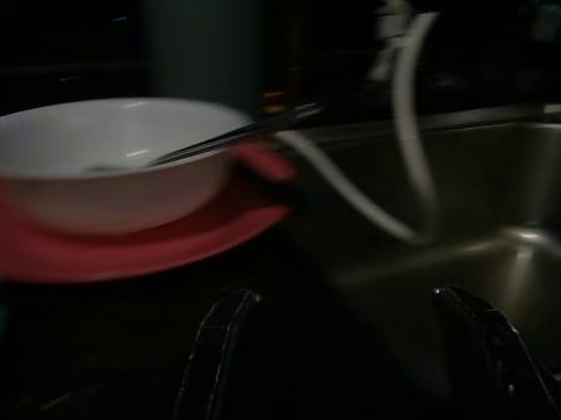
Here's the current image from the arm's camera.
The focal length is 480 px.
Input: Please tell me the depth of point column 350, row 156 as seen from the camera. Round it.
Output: 0.53 m
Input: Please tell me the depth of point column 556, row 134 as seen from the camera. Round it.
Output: 0.61 m
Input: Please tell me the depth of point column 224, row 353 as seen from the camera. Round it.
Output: 0.08 m
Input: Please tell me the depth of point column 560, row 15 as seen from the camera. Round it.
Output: 0.62 m
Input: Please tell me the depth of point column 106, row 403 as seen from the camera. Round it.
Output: 0.17 m
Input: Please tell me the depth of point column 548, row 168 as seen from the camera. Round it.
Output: 0.61 m
